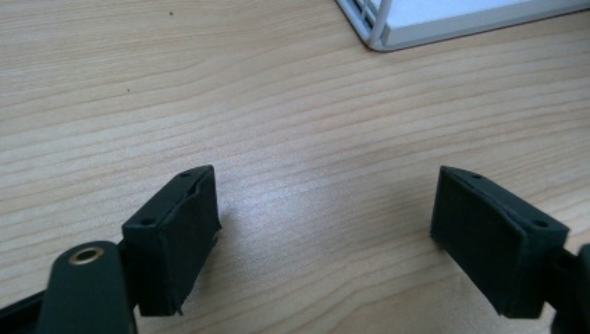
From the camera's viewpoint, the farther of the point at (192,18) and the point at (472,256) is the point at (192,18).
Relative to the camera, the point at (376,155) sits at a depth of 119 millimeters.
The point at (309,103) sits 132 millimeters from the camera.
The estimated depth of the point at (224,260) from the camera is 100 millimeters.
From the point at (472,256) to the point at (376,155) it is 53 millimeters.
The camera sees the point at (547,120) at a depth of 127 millimeters.
